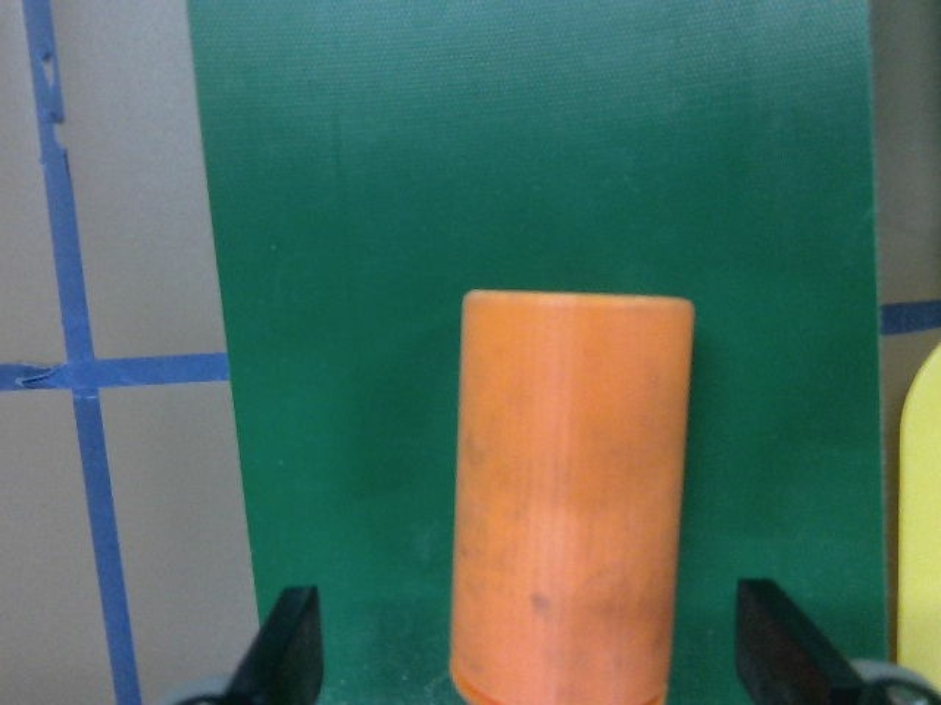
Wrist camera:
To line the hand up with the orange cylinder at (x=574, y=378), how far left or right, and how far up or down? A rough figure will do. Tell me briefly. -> Go 0.01 meters to the right and 0.06 meters up.
